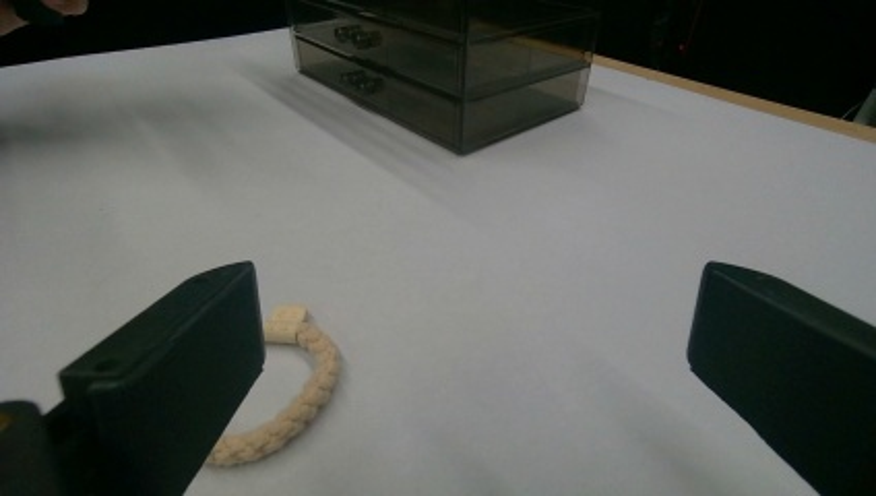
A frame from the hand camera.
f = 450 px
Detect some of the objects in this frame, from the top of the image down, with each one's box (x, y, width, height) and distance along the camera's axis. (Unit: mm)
transparent gray drawer box: [287, 0, 312, 153], 275 mm
beige braided rope ring: [207, 306, 134, 161], 168 mm

